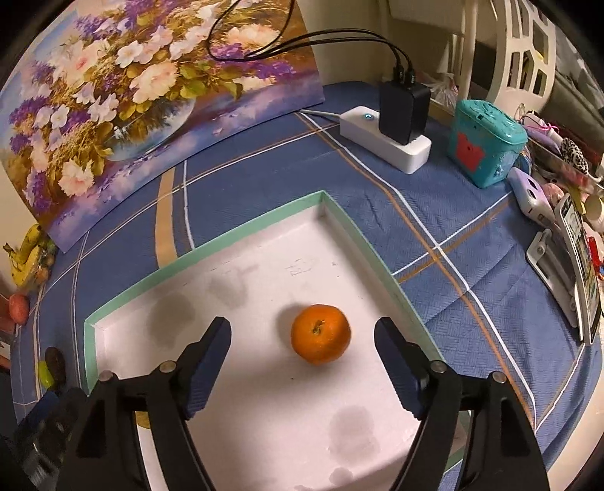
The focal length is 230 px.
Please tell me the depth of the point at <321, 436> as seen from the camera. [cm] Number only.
12.6

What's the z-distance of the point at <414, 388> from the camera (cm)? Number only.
6.3

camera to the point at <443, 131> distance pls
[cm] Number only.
26.3

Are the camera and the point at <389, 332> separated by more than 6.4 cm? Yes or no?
yes

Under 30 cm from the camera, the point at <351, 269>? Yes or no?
yes

